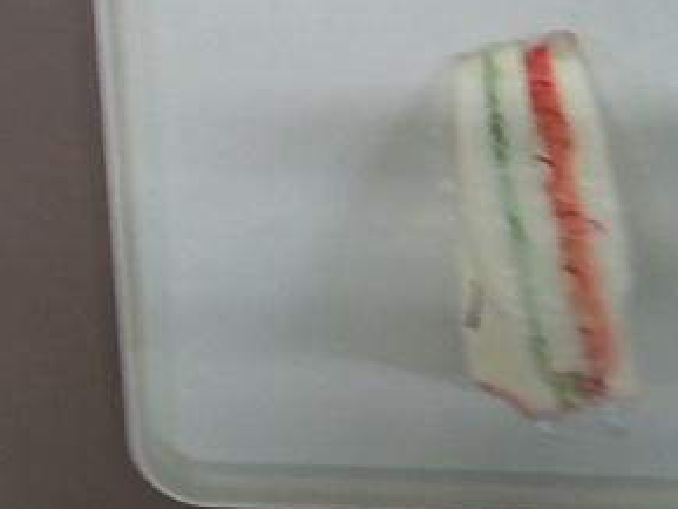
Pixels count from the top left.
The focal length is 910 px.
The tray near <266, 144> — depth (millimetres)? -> 379 millimetres
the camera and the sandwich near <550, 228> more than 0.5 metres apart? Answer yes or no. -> No
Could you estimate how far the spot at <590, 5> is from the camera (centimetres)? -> 35.4 centimetres
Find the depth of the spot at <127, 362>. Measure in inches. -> 16.1 inches
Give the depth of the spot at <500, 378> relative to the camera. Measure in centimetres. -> 36.0 centimetres
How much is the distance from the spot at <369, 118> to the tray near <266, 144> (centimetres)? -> 4.4 centimetres
